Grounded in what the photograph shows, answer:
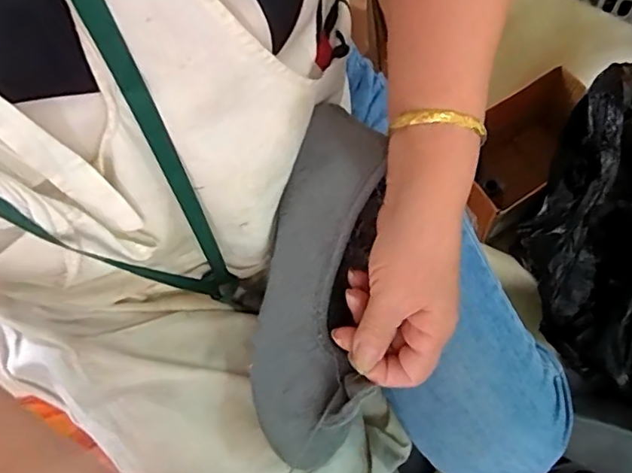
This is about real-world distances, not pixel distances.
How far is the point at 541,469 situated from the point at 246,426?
0.697ft

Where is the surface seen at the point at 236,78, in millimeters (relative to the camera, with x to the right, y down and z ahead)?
(-32, -69, 254)

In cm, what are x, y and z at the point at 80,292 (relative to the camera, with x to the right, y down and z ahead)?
(-14.7, 3.8, 38.2)

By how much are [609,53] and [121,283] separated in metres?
0.786

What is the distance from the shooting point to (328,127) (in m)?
0.363

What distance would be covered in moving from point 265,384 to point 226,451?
0.220ft

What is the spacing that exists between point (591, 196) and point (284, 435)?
0.363 meters

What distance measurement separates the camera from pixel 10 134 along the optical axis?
0.728ft

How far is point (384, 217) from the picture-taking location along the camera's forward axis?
33.0cm

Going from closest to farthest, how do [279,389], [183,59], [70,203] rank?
[183,59], [70,203], [279,389]

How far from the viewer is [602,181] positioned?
46.5 centimetres

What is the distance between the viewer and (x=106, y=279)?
364mm

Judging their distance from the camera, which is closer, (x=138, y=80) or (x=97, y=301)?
(x=138, y=80)

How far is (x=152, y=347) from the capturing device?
1.324 feet

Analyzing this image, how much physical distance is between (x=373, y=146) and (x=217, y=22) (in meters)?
0.149

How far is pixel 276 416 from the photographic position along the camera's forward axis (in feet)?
1.127

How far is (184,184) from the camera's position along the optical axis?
29.4cm

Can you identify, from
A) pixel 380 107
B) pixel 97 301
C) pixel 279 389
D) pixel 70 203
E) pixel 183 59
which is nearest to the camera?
pixel 183 59

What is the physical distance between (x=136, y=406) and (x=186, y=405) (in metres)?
0.033

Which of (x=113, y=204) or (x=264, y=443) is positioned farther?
(x=264, y=443)

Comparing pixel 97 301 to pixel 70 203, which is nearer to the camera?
pixel 70 203

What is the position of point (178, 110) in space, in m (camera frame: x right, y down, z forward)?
(-0.057, -0.054, 0.252)

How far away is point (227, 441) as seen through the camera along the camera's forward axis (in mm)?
378
